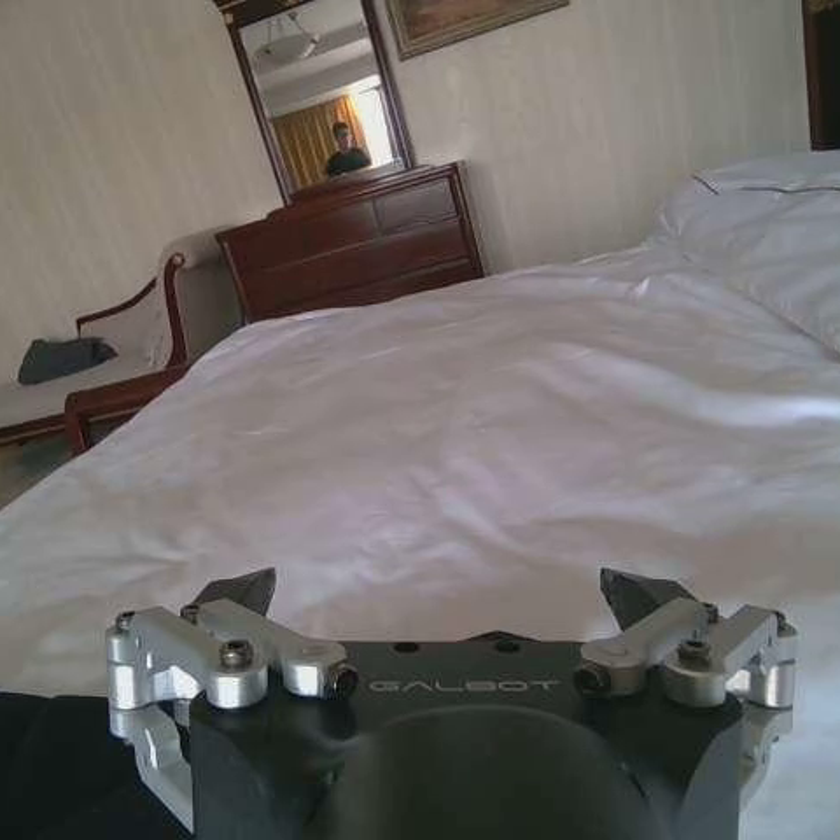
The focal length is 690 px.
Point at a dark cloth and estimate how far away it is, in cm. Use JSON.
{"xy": [51, 359], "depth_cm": 361.2}
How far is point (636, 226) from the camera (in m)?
3.328
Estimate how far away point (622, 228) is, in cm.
334.6
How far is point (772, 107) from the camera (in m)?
3.062
